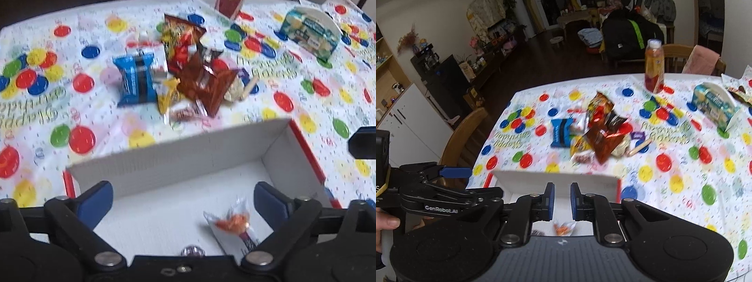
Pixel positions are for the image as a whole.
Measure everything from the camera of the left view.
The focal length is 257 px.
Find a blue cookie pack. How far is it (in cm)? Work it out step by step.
Location: (137, 78)
Edges: (133, 54), (138, 105)
Size in the image = √((138 - 133)² + (105 - 54)²) = 51 px
Physical size ≈ 8.3 cm
Distance from the camera = focal length × physical size / size in the image = 257 × 8.3 / 51 = 41.8 cm
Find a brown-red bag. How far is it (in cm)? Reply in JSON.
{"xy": [207, 87], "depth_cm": 41.7}
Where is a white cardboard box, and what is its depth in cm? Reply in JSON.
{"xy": [176, 163], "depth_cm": 30.2}
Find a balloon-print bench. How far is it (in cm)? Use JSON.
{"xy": [362, 97], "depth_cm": 54.1}
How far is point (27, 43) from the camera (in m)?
0.460
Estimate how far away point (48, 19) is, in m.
0.518
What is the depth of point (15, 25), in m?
0.491
